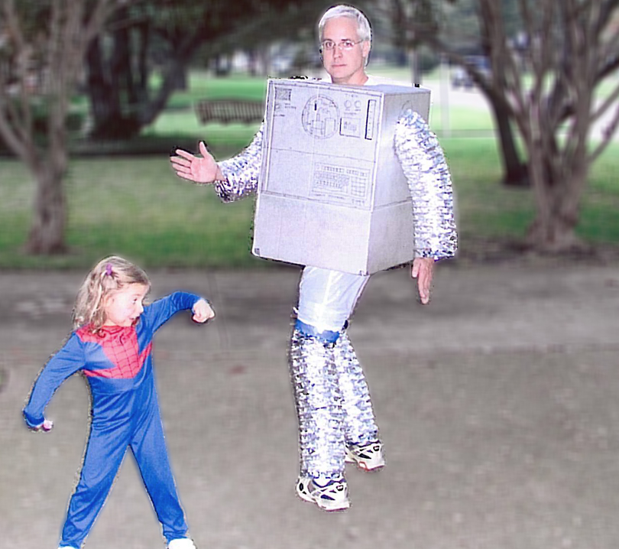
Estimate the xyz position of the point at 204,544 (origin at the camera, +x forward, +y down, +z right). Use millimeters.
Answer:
(13006, 3245, -1266)

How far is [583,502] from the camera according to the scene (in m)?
14.0

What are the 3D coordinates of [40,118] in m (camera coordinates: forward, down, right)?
(38.94, -5.62, -9.70)

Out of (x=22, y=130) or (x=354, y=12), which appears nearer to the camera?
(x=354, y=12)

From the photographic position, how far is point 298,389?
2.76 m

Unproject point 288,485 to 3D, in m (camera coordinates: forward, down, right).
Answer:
(14.74, 2.87, -0.29)

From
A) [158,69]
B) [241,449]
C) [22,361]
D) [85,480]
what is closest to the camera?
[85,480]

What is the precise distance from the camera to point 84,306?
231 cm

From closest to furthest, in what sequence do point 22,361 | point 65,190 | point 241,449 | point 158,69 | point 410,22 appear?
point 241,449, point 22,361, point 410,22, point 65,190, point 158,69

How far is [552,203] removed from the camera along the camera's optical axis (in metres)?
24.2

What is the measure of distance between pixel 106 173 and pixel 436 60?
11.6 m

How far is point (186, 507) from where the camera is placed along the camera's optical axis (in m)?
14.1

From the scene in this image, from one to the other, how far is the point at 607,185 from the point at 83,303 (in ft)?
116

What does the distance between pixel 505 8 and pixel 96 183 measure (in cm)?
1514

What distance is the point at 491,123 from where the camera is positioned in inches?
1821

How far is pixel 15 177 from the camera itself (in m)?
36.5

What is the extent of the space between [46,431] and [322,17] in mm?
1189

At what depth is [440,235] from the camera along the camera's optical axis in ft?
8.33

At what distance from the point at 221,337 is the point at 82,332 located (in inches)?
703

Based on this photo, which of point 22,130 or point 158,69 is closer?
point 22,130

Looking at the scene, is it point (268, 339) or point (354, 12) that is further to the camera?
point (268, 339)

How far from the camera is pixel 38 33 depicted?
26360 mm

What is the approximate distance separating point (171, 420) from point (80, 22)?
9593 mm
